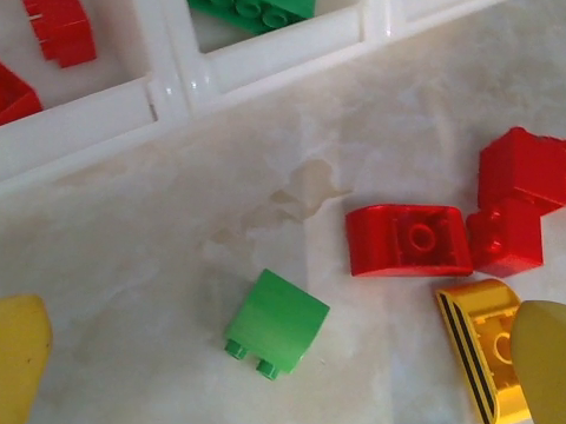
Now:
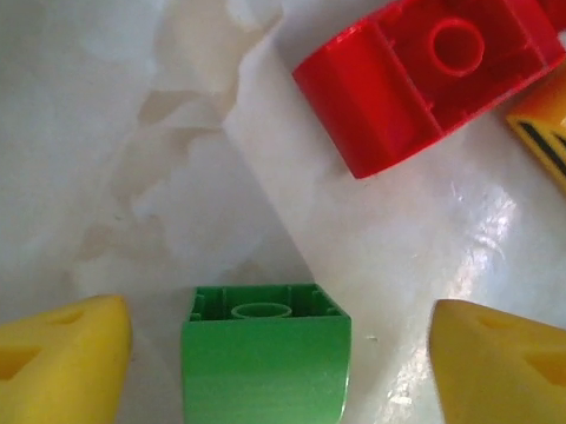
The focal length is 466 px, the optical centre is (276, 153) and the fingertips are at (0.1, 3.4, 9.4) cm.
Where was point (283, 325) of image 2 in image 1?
[297, 294]
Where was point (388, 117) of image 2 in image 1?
[380, 248]
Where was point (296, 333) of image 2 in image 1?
[299, 302]
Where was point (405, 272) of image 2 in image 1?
[353, 338]
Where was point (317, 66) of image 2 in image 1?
[358, 215]
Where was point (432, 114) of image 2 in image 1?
[399, 256]
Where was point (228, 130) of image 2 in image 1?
[305, 224]
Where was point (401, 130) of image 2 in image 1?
[383, 257]
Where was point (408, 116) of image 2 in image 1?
[389, 253]
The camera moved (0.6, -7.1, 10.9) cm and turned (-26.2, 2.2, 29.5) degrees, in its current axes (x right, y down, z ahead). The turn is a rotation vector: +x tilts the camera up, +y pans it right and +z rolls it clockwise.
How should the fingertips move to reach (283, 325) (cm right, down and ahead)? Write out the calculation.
Match in image 1: (297, 294)
Lens distortion: small
Without the rotation = (297, 294) rotated by (26.2, -2.2, -29.5) degrees = (290, 62)
Shift in y = 62 - 325 = -263 px
Pixels from centre = 62 - 153 = -91 px
Depth = (focal length * move down - pixels from centre * move ahead) / shift = (466 * (-7.1) - (-91) * 10.9) / (-263) = (-3308.6 - (-991.9)) / (-263) = -2316.7 / (-263) = 8.8 cm
Right of the camera = (x - centre x) * depth / focal length = (283 - 276) * 8.8 / 466 = 0.1 cm
Down from the camera = (y - centre y) * depth / focal length = (325 - 153) * 8.8 / 466 = 3.2 cm
Offset = (right, down, depth) - fingertips = (0.1, 3.2, 8.8) - (0.1, 3.4, 9.4) = (0.0, -0.2, -0.6) cm
Between the fingers? yes
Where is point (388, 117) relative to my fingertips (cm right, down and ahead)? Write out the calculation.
Match in image 1: (380, 248)
Lens distortion: small
Without the rotation = (380, 248) rotated by (26.2, -2.2, -29.5) degrees = (344, -21)
Shift in y = -21 - 117 = -138 px
Pixels from centre = -21 - 153 = -174 px
Depth = (focal length * move down - pixels from centre * move ahead) / shift = (466 * (-7.1) - (-174) * 10.9) / (-138) = (-3308.6 - (-1896.6)) / (-138) = -1412 / (-138) = 10.2 cm
Right of the camera = (x - centre x) * depth / focal length = (388 - 276) * 10.2 / 466 = 2.5 cm
Down from the camera = (y - centre y) * depth / focal length = (117 - 153) * 10.2 / 466 = -0.8 cm
Offset = (right, down, depth) - fingertips = (2.5, -0.8, 10.2) - (0.1, 3.4, 9.4) = (2.4, -4.2, 0.8) cm
Between the fingers? no
